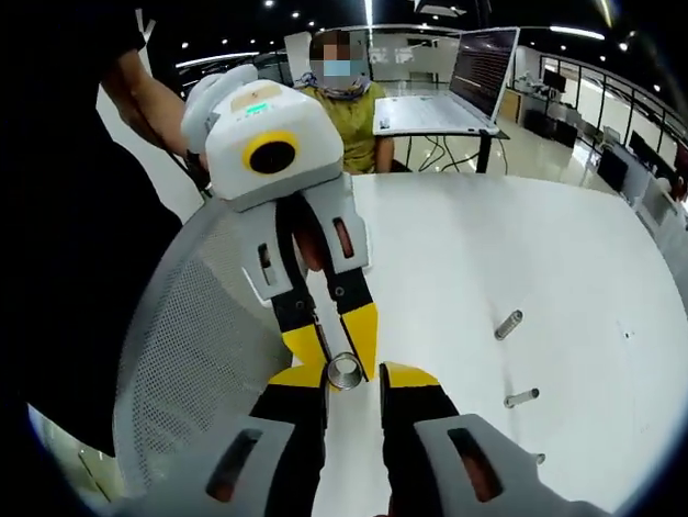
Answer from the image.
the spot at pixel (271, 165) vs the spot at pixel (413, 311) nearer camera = spot at pixel (271, 165)
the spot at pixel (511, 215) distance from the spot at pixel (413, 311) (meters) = 0.315
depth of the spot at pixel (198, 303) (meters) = 0.234
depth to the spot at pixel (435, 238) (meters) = 0.370
